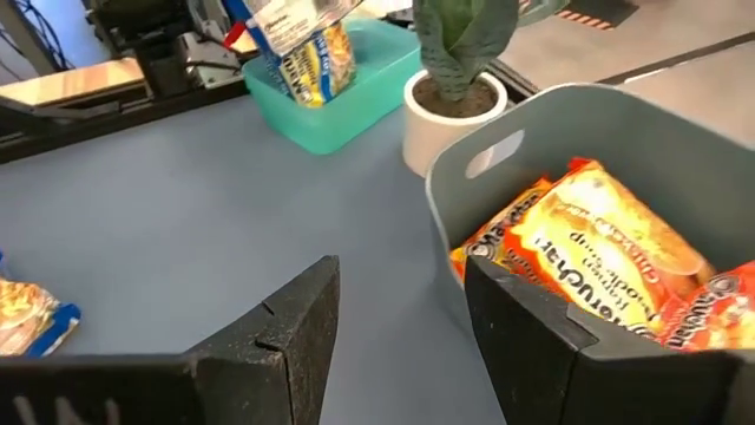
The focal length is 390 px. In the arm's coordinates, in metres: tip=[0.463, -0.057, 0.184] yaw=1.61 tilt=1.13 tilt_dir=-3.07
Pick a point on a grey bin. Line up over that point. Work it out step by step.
Grey bin: pixel (555, 130)
Going straight down, the gripper lands: below the image
Offset right in the image ≈ 0.121 m
Offset up in the image ≈ 0.183 m
Image right, in the arm's axes = (cos(yaw), sin(yaw)) = (cos(1.61), sin(1.61)) = (-0.039, 0.999)
Image up, in the arm's axes = (-sin(yaw), cos(yaw)) = (-0.999, -0.039)
Move = offset right × image right + offset up × image up = 0.121 × (-0.039, 0.999) + 0.183 × (-0.999, -0.039) = (-0.188, 0.114) m
New position = tip + move = (0.463, -0.057) + (-0.188, 0.114) = (0.275, 0.057) m
Length of the move = √((-0.188)² + 0.114²) = 0.220 m
Already lined up (within 0.02 m)? 0.220 ≥ 0.02, so no
